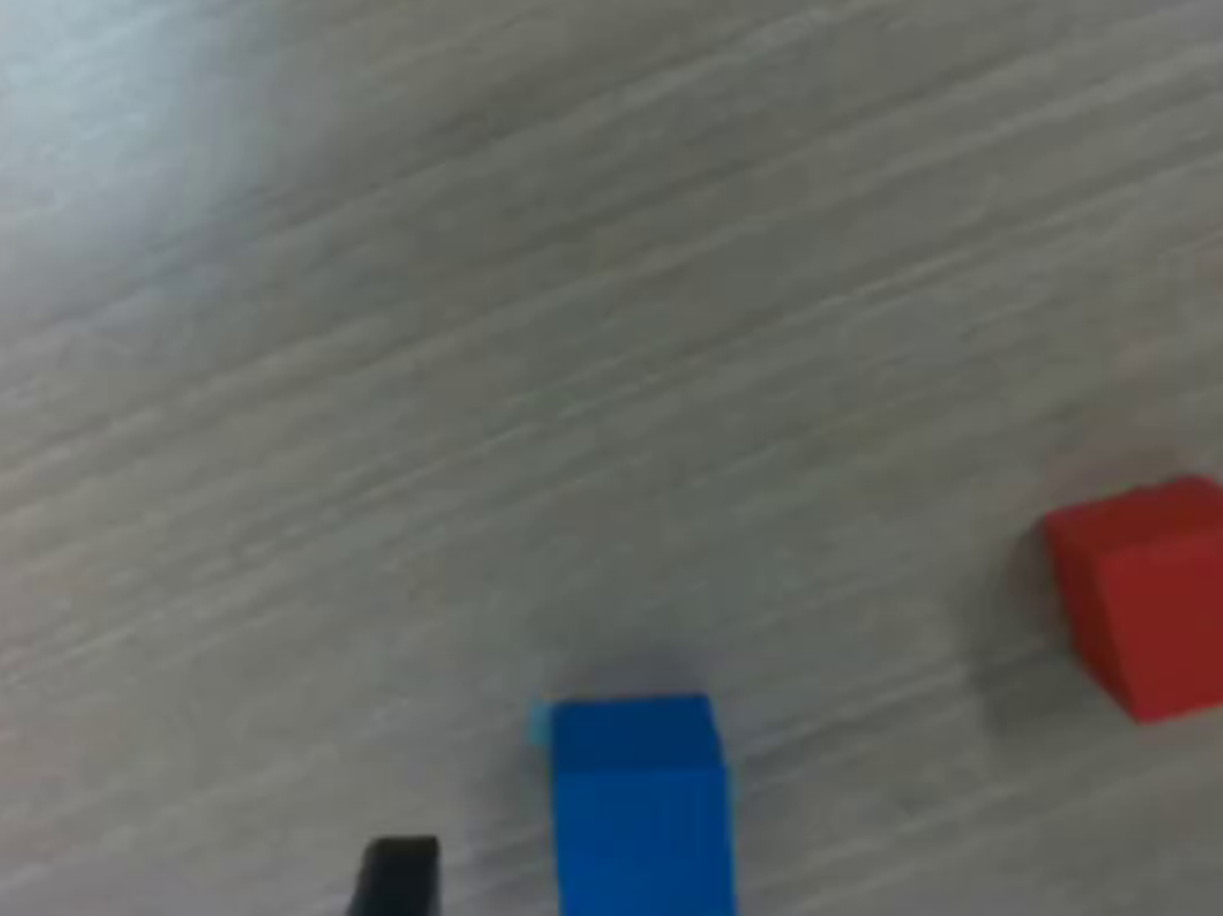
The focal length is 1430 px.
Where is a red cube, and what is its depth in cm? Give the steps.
Location: (1174, 591)
Edge pixels: (1149, 487), (1205, 705)
Apparent span = √((1205 - 1149)² + (705 - 487)²) = 225 px
Actual span ≈ 3.4 cm
Depth = focal length × actual span / apparent span = 1430 × 3.4 / 225 = 21.6 cm
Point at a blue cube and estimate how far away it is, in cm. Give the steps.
Location: (638, 767)
Edge pixels: (553, 822), (726, 811)
Apparent span = √((726 - 553)² + (822 - 811)²) = 173 px
Actual span ≈ 2.4 cm
Depth = focal length × actual span / apparent span = 1430 × 2.4 / 173 = 19.8 cm
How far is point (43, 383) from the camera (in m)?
0.223
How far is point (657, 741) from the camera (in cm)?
21.2
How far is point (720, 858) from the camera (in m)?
0.203
